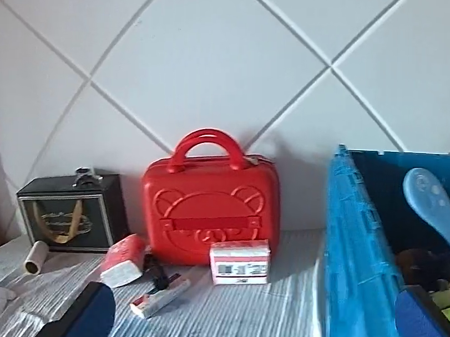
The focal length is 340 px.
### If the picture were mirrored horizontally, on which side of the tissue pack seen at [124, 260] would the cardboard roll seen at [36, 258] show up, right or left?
Right.

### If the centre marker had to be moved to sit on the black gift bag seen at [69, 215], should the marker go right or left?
Left.

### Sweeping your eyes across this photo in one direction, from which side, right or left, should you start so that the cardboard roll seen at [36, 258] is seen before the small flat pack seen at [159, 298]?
Left.

